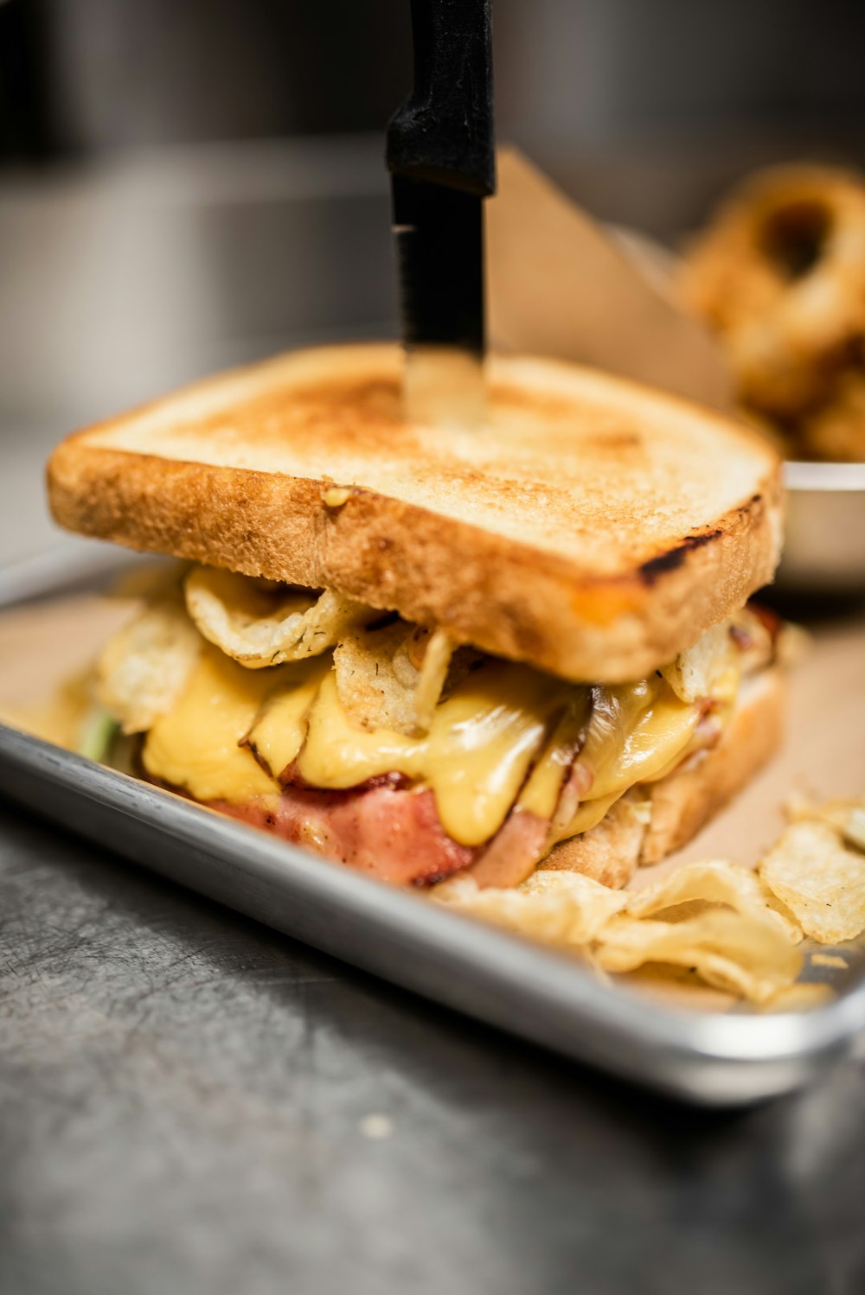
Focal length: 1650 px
- What is the direct line distance between the grilled sandwich at 442,614 and the potato chip at 706,949?
- That's roughly 7.2 centimetres.
- Say the depth of the melted cheese at 450,759.
- I'd estimate 29.1 centimetres.
- What depth would a depth sensor at the camera report for pixel 860,694?
- I'd estimate 39.0 centimetres.
